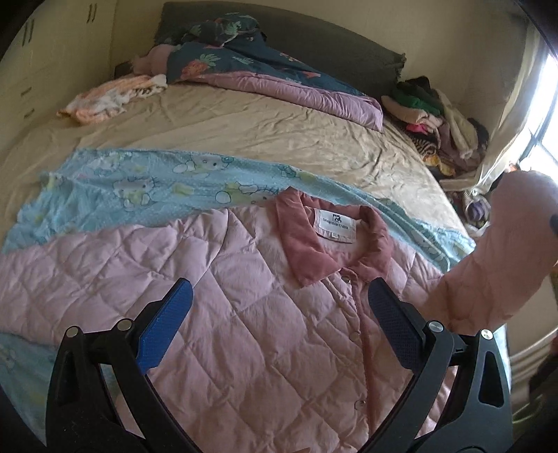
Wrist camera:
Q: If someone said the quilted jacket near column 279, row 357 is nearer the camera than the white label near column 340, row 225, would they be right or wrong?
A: right
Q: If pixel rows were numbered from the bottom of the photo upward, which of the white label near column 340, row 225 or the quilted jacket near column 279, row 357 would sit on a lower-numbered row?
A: the quilted jacket
